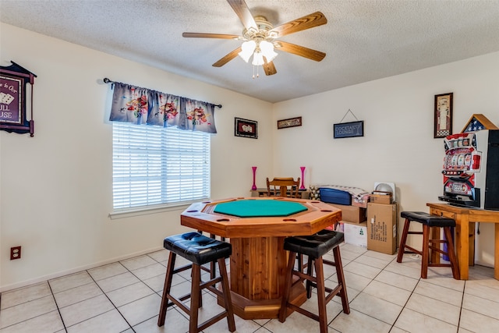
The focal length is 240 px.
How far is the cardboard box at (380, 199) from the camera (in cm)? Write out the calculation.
Opposite edges: (369, 197), (392, 199)
Real span ~ 32.1 cm
Span in pixels = sqrt((392 - 369)**2 + (199 - 197)**2) = 23 px
Depth = focal length * real span / span in pixels = 240 * 32.1 / 23 = 335.0 cm
